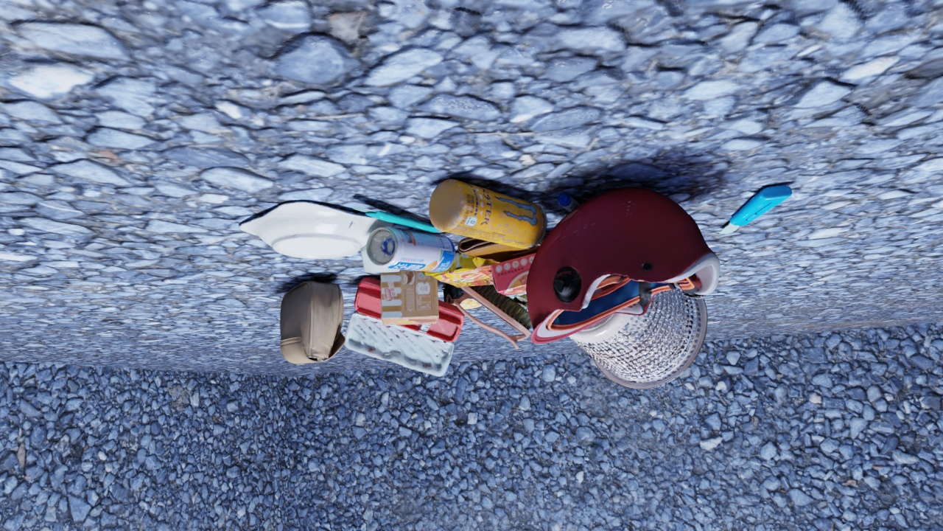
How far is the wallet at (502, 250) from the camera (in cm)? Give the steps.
Edge pixels: (457, 242), (535, 251)
True size ≈ 11.4 cm
Size in pixels = √((535 − 457)² + (251 − 242)²) = 79 px
Focal length ≈ 680 px
Distance = focal length × true size / size in pixels = 680 × 11.4 / 79 = 98.1 cm
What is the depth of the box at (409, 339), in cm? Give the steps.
Edge pixels: (355, 298), (460, 333)
True size ≈ 20.2 cm
Size in pixels = √((460 − 355)² + (333 − 298)²) = 111 px
Distance = focal length × true size / size in pixels = 680 × 20.2 / 111 = 123.7 cm
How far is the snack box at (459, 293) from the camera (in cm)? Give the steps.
Edge pixels: (442, 293), (481, 305)
True size ≈ 7.8 cm
Size in pixels = √((481 − 442)² + (305 − 293)²) = 41 px
Distance = focal length × true size / size in pixels = 680 × 7.8 / 41 = 129.4 cm
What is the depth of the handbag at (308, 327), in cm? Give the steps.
Edge pixels: (311, 281), (311, 363)
True size ≈ 14.9 cm
Size in pixels = 363 − 281 = 82 px
Distance = focal length × true size / size in pixels = 680 × 14.9 / 82 = 123.6 cm
